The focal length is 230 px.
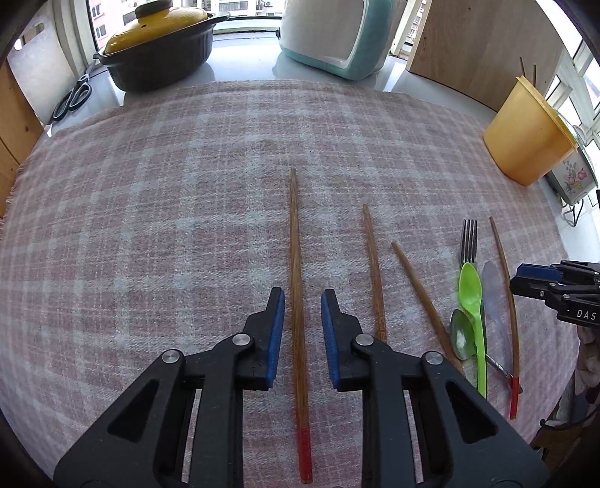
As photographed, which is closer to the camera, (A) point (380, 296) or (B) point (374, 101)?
(A) point (380, 296)

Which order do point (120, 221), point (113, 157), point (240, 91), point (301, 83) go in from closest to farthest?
point (120, 221), point (113, 157), point (240, 91), point (301, 83)

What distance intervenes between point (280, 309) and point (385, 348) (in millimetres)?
51

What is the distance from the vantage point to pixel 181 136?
17.3cm

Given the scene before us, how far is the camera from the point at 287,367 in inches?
4.65

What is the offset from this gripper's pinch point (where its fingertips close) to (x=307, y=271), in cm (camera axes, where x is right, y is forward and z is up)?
(0.4, 1.3, 1.3)

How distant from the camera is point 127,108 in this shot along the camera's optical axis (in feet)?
0.60

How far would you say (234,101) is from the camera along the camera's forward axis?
0.20 m

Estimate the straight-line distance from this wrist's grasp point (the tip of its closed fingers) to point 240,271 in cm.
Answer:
4.0

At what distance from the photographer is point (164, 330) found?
0.375 ft

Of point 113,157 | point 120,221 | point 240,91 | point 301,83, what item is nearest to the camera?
point 120,221

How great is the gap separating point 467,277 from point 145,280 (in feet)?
0.78

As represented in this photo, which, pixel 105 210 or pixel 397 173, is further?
pixel 397 173

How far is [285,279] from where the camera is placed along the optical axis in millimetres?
139

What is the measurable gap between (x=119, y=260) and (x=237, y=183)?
0.344ft

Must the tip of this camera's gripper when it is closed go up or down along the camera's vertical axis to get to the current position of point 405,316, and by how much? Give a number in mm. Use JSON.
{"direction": "down", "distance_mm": 19}

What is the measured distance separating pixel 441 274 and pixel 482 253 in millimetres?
67

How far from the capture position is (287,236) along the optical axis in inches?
5.92

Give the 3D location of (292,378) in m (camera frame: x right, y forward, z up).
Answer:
(-0.005, 0.116, -0.081)

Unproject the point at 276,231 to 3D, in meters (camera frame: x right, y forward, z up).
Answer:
(-0.016, 0.151, 0.004)

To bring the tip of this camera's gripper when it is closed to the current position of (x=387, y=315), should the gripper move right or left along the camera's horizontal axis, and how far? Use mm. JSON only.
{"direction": "right", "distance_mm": 57}

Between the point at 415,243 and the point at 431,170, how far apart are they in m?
0.09

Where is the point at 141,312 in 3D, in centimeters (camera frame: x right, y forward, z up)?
(-10.1, 11.5, -4.8)

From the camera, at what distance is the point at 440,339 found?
0.443ft

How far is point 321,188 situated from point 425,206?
95 mm

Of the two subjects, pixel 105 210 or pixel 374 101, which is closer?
pixel 105 210

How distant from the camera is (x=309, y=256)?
0.484ft
